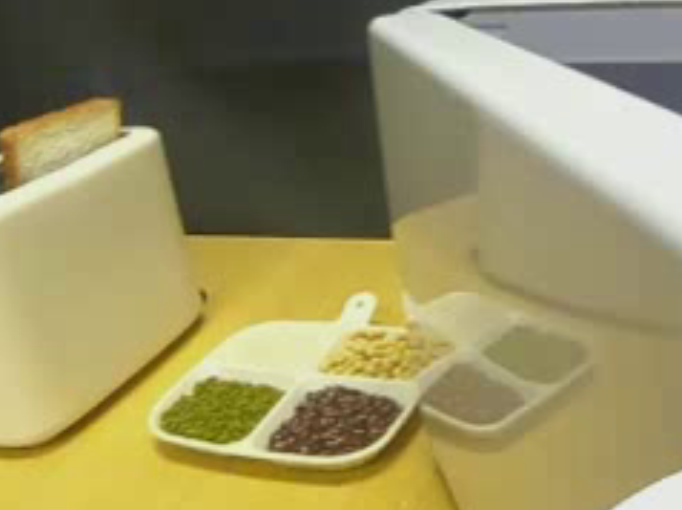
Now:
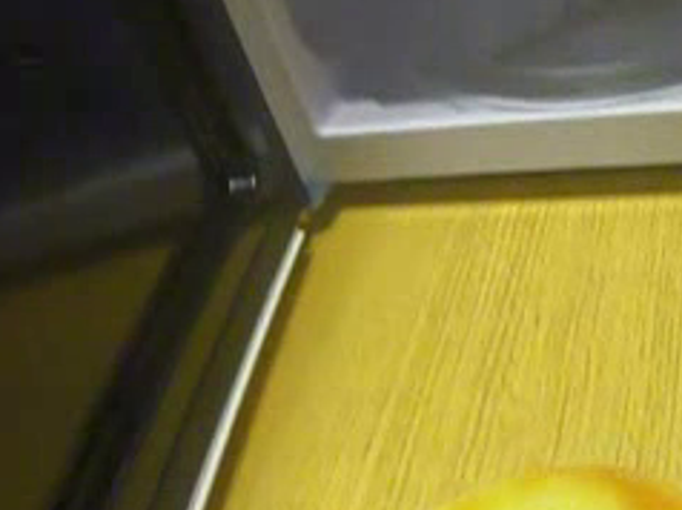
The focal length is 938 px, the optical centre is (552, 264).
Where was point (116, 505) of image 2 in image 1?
out of view
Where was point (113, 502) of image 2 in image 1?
out of view
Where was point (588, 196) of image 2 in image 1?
out of view
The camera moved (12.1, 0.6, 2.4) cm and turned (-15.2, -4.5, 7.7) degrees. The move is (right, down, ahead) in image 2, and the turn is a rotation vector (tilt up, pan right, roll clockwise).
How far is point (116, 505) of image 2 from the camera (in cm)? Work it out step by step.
Same point in image 1: out of view, so can't triangulate
Estimated depth ~ 25.6 cm
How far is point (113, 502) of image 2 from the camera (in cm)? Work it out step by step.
Same point in image 1: out of view, so can't triangulate
Estimated depth ~ 25.5 cm
